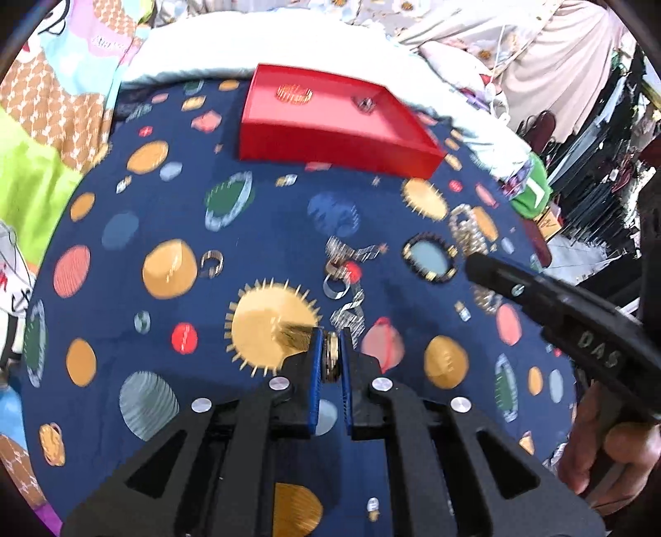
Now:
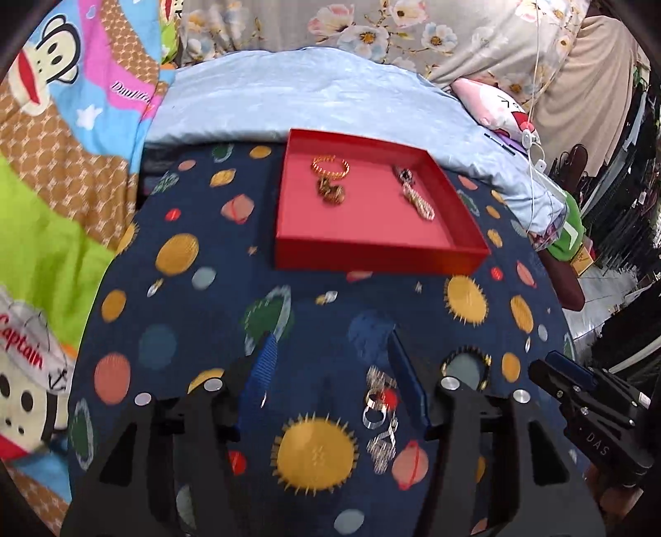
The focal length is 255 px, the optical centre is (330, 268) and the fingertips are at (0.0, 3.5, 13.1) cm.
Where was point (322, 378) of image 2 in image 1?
[280, 249]
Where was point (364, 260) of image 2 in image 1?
[323, 151]
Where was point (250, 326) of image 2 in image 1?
[211, 203]
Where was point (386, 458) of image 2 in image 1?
[354, 334]
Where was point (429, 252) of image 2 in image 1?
[383, 146]
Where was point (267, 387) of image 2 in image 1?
[223, 255]
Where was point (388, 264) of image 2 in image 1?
[346, 157]
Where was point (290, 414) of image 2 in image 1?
[246, 281]
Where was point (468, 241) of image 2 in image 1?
[419, 140]
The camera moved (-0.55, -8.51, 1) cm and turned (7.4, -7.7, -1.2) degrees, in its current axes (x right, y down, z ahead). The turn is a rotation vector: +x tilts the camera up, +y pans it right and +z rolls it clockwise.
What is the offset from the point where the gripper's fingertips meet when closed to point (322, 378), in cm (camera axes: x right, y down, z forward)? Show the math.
In image 1: (280, 249)
Lens distortion: too large to triangulate
Depth ≈ 20.1 cm
Right of the camera ≈ -0.7 cm
Down from the camera ≈ 9.3 cm
From the fingertips = (right, down, depth) - fingertips = (-0.7, 9.3, 20.1) - (0.0, 3.5, 13.1) = (-0.7, 5.8, 7.0) cm
Is that point where the fingertips would close? no
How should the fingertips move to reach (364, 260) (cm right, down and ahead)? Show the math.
In image 1: (323, 151)
Lens distortion: too large to triangulate
Depth ≈ 25.2 cm
Right of the camera = (x - centre x) * depth / focal length = (364 - 330) * 25.2 / 255 = 3.4 cm
Down from the camera = (y - centre y) * depth / focal length = (260 - 268) * 25.2 / 255 = -0.8 cm
From the fingertips = (right, down, depth) - fingertips = (3.4, -0.8, 25.2) - (0.0, 3.5, 13.1) = (3.4, -4.3, 12.1) cm
Is that point where the fingertips would close? no
